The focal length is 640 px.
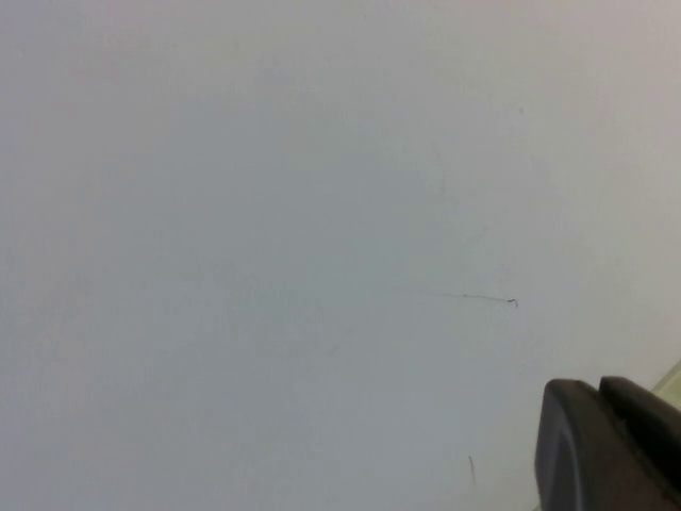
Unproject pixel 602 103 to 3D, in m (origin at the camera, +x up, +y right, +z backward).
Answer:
(0.121, 0.200, -0.488)

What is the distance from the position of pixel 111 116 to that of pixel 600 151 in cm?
36.1

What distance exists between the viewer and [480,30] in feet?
1.377

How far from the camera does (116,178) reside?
322 mm

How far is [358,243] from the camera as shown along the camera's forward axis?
397 mm

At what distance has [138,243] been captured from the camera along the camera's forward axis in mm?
331

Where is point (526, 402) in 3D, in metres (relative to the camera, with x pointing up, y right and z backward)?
(-0.107, 0.145, -0.496)

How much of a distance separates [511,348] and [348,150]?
0.665 ft

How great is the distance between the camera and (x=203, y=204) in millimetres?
345

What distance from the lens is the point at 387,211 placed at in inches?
15.96

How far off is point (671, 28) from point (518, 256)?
0.756ft

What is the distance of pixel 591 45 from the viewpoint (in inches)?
18.59

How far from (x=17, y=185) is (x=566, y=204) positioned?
37.1 cm

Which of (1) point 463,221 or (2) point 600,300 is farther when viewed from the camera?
(2) point 600,300

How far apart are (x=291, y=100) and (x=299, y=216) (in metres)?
0.066

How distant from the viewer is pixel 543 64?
0.452m

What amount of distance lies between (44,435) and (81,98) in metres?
0.167

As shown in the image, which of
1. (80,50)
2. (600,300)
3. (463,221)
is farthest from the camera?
(600,300)

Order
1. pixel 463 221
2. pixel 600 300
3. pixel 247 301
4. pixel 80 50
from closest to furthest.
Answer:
pixel 80 50
pixel 247 301
pixel 463 221
pixel 600 300

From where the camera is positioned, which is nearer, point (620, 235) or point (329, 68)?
point (329, 68)

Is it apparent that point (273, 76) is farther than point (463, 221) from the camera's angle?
No

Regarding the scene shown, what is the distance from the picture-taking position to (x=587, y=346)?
52.2 cm

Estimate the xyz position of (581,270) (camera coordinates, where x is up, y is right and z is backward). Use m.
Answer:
(-0.005, 0.191, -0.505)
